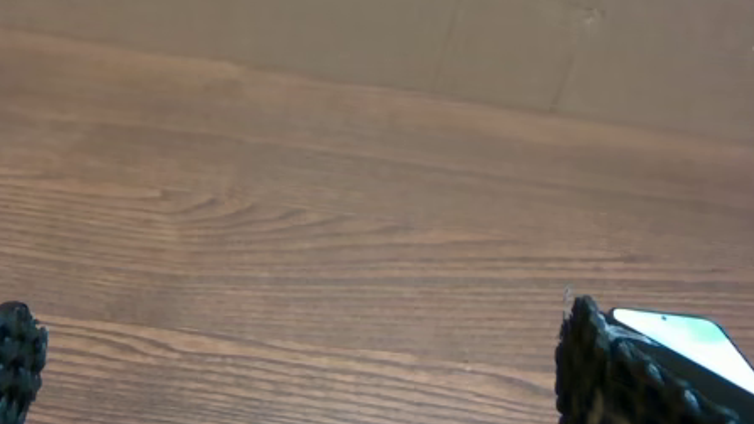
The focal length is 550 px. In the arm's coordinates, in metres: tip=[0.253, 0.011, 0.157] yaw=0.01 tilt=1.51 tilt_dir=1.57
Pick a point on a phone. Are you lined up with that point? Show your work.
Phone: pixel (687, 333)
Spot straight below the gripper: below the image
Offset right in the image ≈ 0.275 m
Offset up in the image ≈ 0.174 m
Image right, in the arm's axes = (cos(yaw), sin(yaw)) = (cos(0.01), sin(0.01)) = (1.000, 0.010)
Image up, in the arm's axes = (-sin(yaw), cos(yaw)) = (-0.010, 1.000)
Move = offset right × image right + offset up × image up = 0.275 × (1.000, 0.010) + 0.174 × (-0.010, 1.000) = (0.273, 0.177) m
Target = tip + move = (0.253, 0.011) + (0.273, 0.177) = (0.526, 0.188) m
Distance to move = √(0.273² + 0.177²) = 0.325 m
Lined up (within 0.02 m)? 0.325 ≥ 0.02, so no
